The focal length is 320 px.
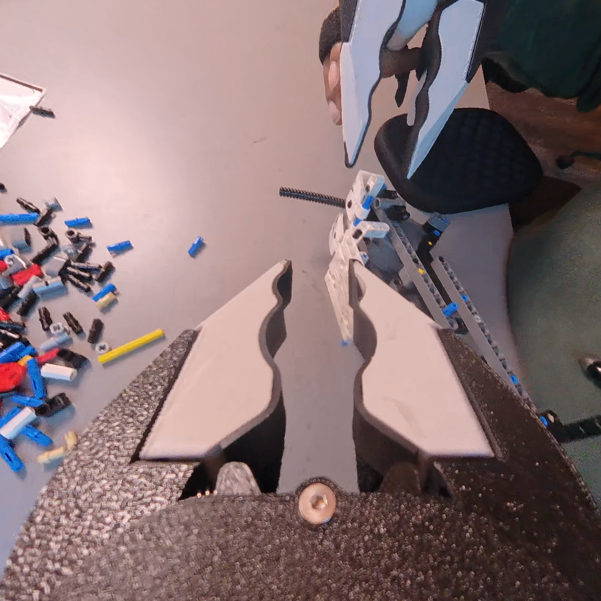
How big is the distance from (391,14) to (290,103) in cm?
18.4

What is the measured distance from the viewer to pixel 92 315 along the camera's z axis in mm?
230

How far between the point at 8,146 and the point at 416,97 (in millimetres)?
314

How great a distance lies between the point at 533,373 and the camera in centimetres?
23.3

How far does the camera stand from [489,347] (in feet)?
0.591

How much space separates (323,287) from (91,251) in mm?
173

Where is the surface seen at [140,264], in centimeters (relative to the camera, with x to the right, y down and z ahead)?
(-11.6, -2.6, 25.0)

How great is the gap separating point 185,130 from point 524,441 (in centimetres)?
34.5

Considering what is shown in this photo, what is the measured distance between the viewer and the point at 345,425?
0.219 meters

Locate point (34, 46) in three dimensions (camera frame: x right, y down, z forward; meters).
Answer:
(-0.248, -0.241, 0.328)

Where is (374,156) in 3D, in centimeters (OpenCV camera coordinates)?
(7.9, -14.9, 32.9)

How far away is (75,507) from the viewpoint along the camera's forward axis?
0.059m

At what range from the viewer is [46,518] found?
2.26 inches

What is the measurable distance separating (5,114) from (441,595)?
1.328 feet

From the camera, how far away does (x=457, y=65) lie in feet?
0.596

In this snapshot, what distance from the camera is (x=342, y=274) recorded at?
21.0 centimetres

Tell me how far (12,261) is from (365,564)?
0.940 ft

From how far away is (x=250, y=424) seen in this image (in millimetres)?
69
